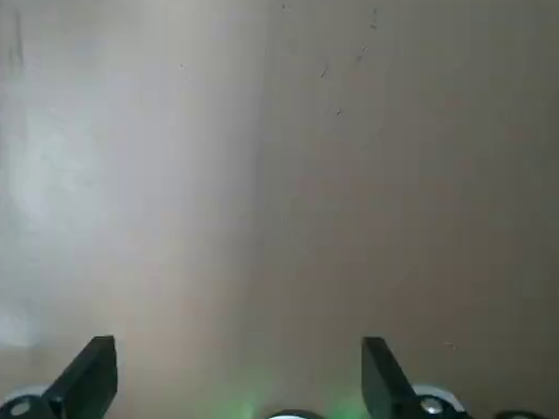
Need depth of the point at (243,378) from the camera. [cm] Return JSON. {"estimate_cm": 69.2}
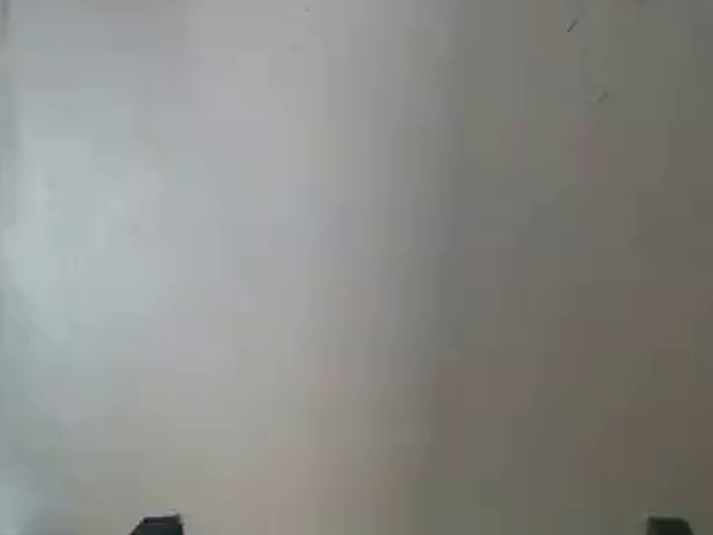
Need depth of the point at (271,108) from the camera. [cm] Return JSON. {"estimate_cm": 59.4}
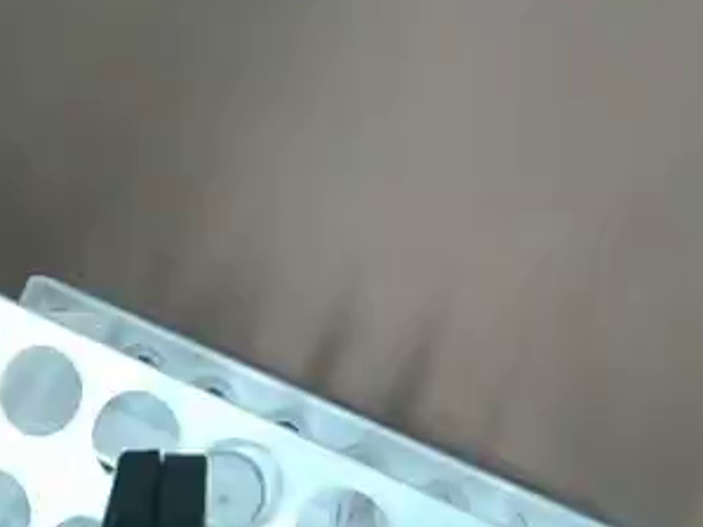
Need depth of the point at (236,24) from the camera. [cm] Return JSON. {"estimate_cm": 33.0}
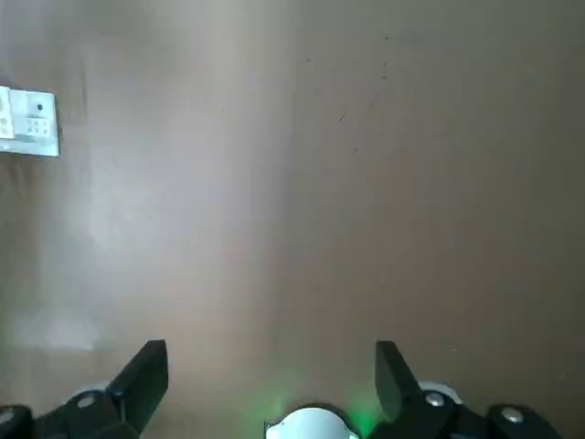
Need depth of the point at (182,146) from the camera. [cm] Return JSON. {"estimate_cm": 58.0}
